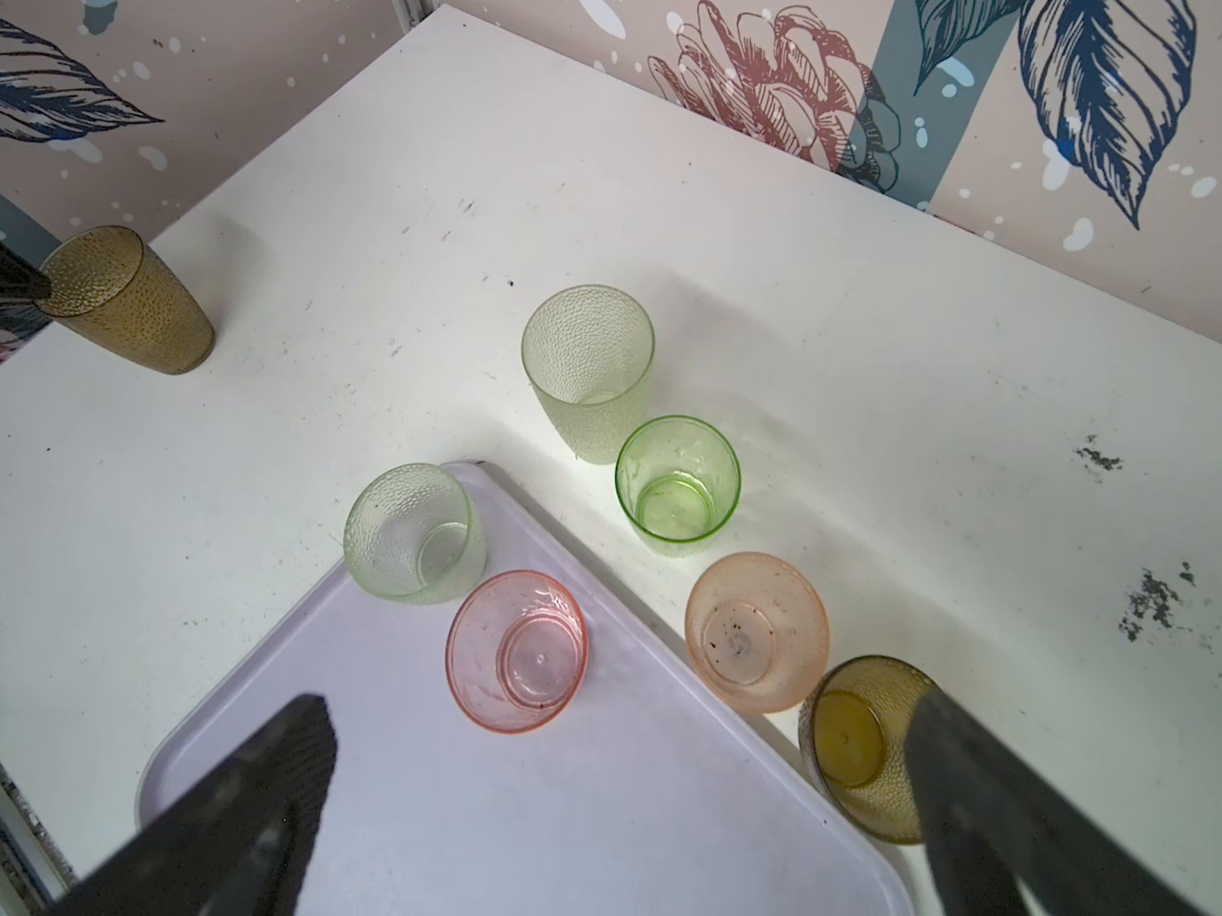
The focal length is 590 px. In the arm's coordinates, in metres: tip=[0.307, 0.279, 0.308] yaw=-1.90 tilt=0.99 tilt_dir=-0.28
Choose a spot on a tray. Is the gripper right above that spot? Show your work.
Tray: at (632, 809)
Spot straight below the gripper: (652, 739)
Offset right in the picture ≈ -0.012 m
Offset up in the picture ≈ -0.033 m
Picture right, in the arm's axes = (cos(yaw), sin(yaw)) = (cos(-1.90), sin(-1.90)) = (-0.323, -0.946)
Picture up, in the arm's axes = (-sin(yaw), cos(yaw)) = (0.946, -0.323)
Move = offset right × picture right + offset up × picture up = -0.012 × (-0.323, -0.946) + (-0.033) × (0.946, -0.323) = (-0.027, 0.022) m
Target = tip + move = (0.307, 0.279) + (-0.027, 0.022) = (0.280, 0.301) m
Length of the move = √((-0.027)² + 0.022²) = 0.035 m
Lined up (within 0.02 m)? 0.035 ≥ 0.02, so no
